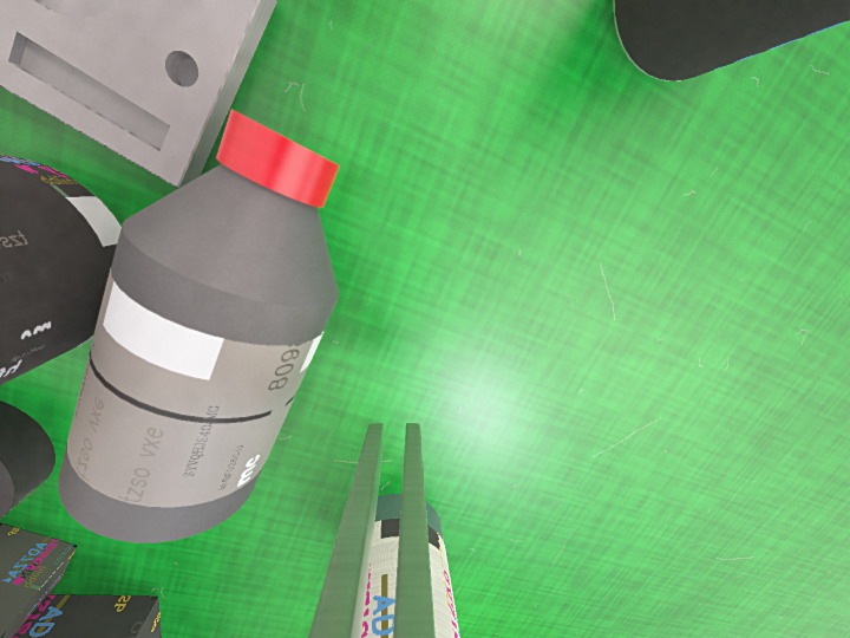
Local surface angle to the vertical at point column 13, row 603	0°
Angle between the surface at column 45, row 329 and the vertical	0°
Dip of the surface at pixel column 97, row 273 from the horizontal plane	90°
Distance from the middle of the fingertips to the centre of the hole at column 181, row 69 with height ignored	13 cm
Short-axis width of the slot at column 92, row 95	1 cm
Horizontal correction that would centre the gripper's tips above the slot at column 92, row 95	14 cm
